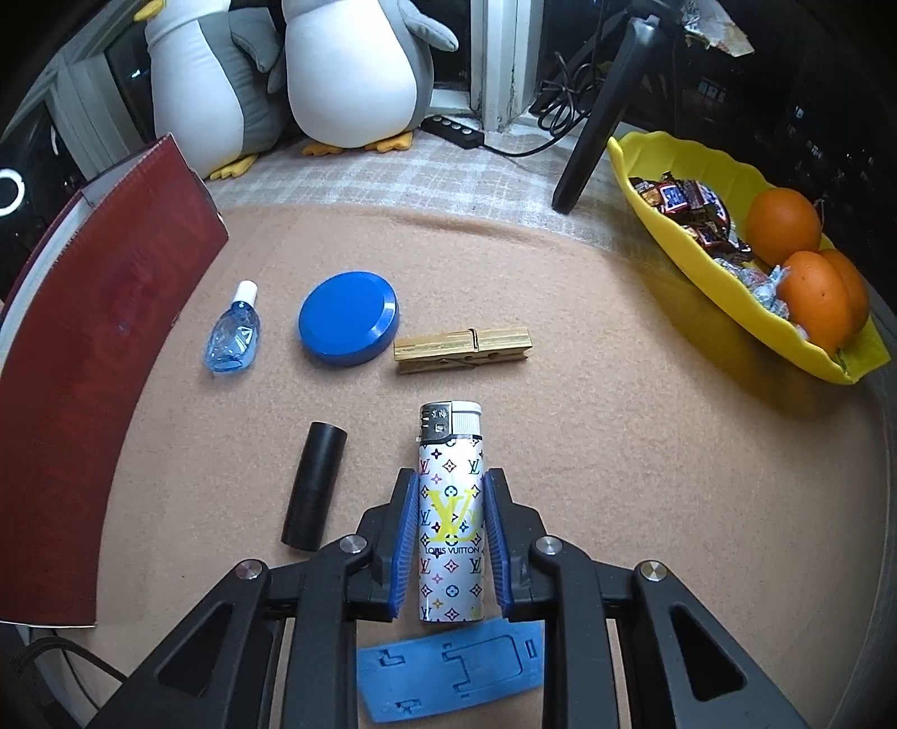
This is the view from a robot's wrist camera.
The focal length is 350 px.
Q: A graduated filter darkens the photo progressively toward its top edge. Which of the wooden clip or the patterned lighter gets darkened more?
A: the wooden clip
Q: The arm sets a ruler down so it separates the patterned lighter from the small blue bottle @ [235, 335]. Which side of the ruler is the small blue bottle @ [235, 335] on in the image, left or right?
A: left
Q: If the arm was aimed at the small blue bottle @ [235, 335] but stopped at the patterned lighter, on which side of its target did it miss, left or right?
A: right
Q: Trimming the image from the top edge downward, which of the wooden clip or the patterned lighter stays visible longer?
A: the patterned lighter
